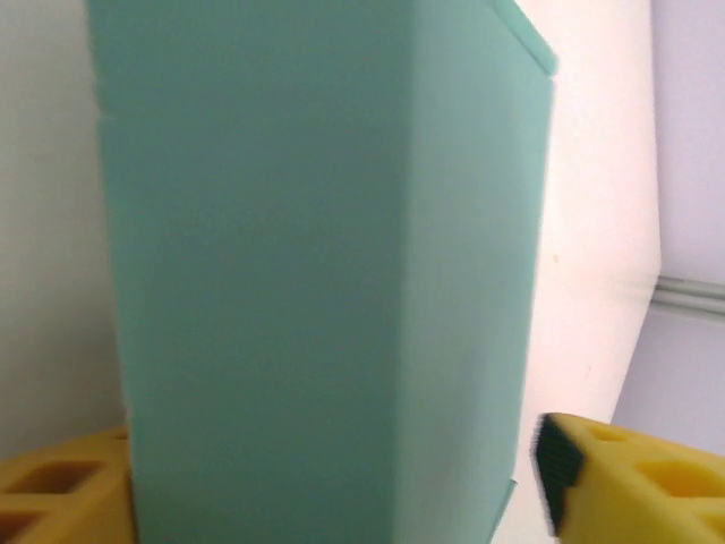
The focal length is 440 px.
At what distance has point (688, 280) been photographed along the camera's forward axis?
57.8cm

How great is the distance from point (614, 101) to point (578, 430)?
1.029ft

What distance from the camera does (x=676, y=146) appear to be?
458 mm

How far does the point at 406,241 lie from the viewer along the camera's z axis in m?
0.051

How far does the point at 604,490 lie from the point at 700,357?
0.580 m

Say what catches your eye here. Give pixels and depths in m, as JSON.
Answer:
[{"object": "paper box", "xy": [318, 261], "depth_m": 0.052}]

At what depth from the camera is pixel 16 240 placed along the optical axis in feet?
0.250

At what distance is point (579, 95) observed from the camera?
0.264 meters

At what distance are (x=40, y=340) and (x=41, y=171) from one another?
31 millimetres

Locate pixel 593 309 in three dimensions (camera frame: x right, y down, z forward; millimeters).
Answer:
(190, 32, 367)

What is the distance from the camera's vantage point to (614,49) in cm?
29.7

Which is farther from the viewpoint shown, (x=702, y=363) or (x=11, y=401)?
(x=702, y=363)

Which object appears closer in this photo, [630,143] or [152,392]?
[152,392]

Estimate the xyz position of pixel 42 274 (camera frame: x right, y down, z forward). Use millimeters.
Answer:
(-59, 1, 80)

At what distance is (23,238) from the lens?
3.02 inches

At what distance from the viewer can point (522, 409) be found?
28.1cm

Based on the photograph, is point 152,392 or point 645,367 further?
point 645,367

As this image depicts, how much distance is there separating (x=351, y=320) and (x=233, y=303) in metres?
0.015
